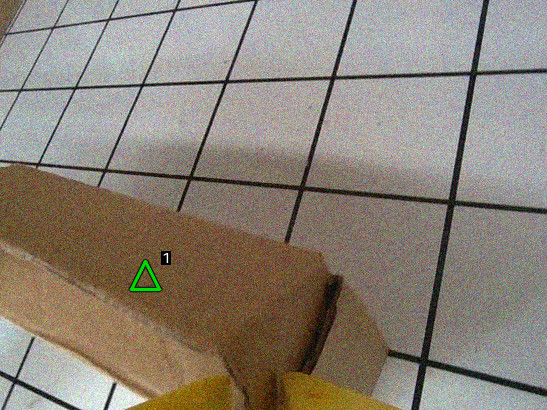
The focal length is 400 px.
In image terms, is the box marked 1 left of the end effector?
Yes
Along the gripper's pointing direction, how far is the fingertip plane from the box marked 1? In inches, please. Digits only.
0.7
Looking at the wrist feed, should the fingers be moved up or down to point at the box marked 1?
up
